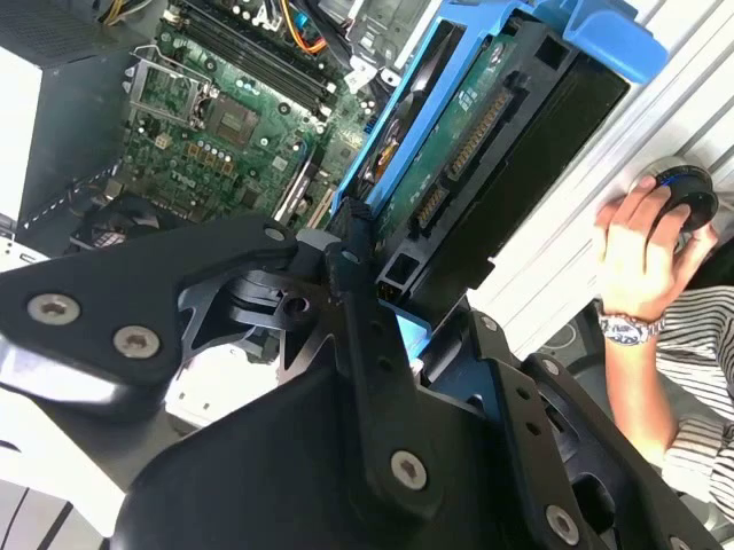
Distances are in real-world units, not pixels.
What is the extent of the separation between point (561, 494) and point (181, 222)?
436 millimetres

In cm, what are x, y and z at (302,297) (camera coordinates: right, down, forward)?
(-1.6, 0.6, 11.4)

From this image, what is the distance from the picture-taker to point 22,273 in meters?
0.067

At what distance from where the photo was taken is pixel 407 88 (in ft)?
0.550

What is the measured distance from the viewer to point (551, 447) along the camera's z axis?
8.2 cm

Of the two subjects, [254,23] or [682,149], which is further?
[682,149]

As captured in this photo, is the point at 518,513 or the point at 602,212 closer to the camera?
the point at 518,513

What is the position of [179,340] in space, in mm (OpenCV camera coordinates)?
(-29, 11, 71)

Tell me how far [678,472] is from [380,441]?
0.740 meters

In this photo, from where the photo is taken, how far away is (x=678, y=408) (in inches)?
25.60

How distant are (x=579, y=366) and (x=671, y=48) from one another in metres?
0.434

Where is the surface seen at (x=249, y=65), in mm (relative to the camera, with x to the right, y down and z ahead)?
(-103, -185, 404)

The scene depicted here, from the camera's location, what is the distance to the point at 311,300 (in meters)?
0.114

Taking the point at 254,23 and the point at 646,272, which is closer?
the point at 254,23

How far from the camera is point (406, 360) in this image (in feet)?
0.283

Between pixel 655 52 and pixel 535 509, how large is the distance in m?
0.087

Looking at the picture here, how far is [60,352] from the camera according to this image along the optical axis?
0.060 m

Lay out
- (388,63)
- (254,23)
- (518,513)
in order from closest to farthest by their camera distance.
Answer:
(518,513), (388,63), (254,23)

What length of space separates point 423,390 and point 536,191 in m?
0.055

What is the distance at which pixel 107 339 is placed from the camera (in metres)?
0.065

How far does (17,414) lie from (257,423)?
0.108 feet

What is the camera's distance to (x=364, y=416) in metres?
0.069

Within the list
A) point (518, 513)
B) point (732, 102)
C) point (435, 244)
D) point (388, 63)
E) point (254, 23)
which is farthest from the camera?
point (732, 102)
